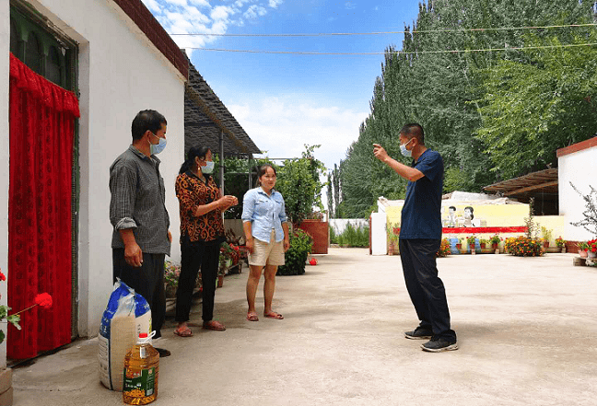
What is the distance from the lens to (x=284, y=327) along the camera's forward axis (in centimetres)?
453

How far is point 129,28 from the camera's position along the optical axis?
16.8 ft

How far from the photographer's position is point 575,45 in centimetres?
1777

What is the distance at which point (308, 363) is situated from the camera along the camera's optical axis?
3.32 metres

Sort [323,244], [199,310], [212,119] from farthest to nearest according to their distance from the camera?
1. [323,244]
2. [212,119]
3. [199,310]

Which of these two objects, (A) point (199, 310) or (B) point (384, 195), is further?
(B) point (384, 195)

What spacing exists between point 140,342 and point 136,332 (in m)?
0.21

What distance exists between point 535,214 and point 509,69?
20.5 feet

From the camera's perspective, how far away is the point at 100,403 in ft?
8.43

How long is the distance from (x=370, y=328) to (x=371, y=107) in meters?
35.4

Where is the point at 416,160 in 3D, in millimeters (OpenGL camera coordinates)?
(1007, 361, -3969)

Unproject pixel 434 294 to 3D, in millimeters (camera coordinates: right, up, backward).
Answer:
(1066, -715, -3658)

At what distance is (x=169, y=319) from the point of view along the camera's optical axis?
4934 mm

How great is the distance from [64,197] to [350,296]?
13.2ft

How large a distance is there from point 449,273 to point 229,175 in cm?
812

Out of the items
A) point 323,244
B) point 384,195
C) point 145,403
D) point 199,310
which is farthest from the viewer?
point 384,195

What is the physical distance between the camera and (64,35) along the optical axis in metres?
3.89

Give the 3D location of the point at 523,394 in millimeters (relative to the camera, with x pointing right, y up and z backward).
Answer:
(1289, -1097, -2670)

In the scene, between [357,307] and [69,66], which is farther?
[357,307]

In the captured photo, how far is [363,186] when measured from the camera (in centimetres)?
3866

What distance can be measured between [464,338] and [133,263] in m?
2.84

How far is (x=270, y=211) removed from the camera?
4777 mm

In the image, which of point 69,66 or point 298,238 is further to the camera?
point 298,238
